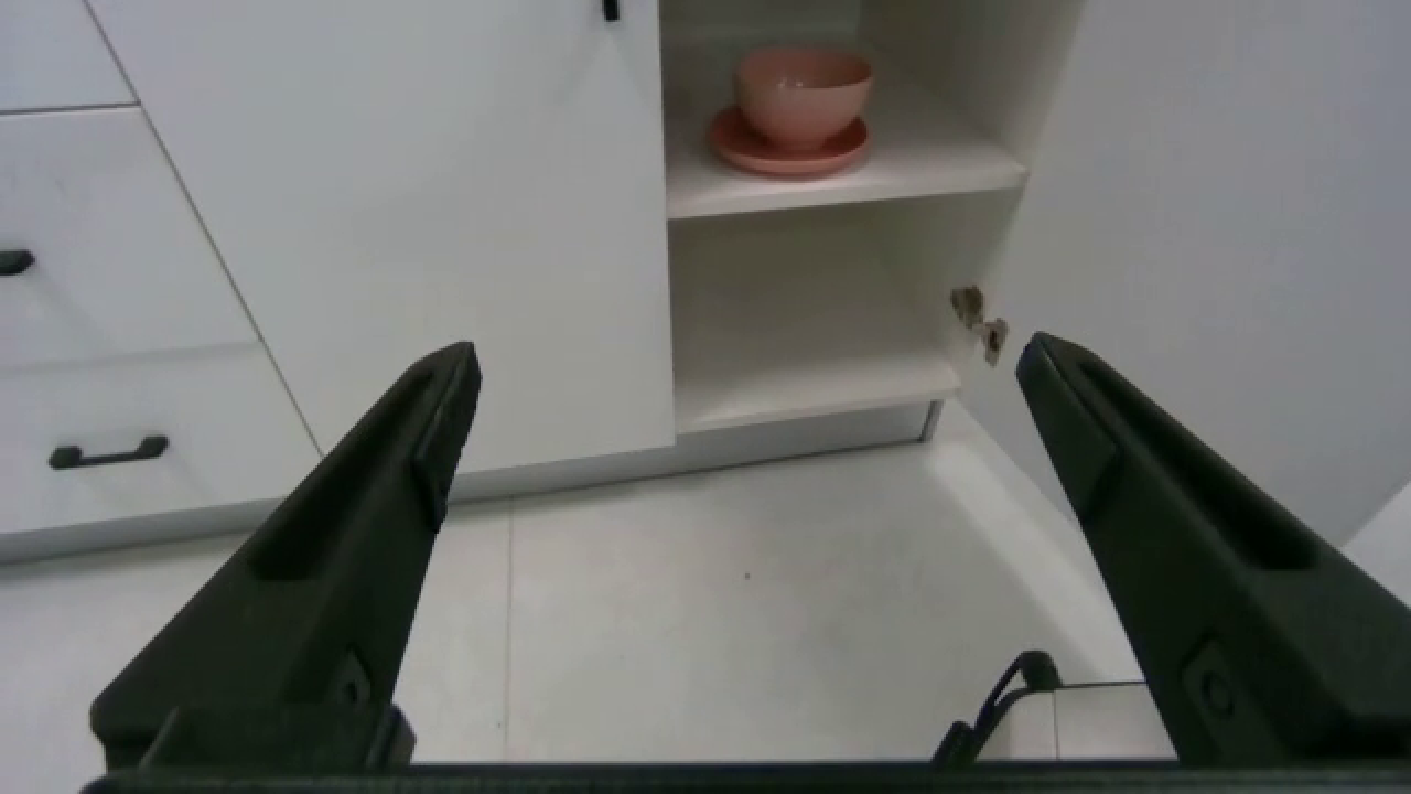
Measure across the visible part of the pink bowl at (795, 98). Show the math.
Real span ≈ 12.3 cm
Edge pixels: (737, 98), (865, 98)
Span in pixels = 865 − 737 = 128 px
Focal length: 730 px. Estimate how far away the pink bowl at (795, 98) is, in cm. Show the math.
Distance = focal length × real span ÷ span in pixels = 730 × 12.3 ÷ 128 = 70.1 cm
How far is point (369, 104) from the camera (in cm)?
54.2
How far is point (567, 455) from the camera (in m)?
0.797
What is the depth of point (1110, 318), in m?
0.654
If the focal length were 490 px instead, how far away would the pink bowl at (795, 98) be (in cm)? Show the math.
Distance = focal length × real span ÷ span in pixels = 490 × 12.3 ÷ 128 = 47.1 cm
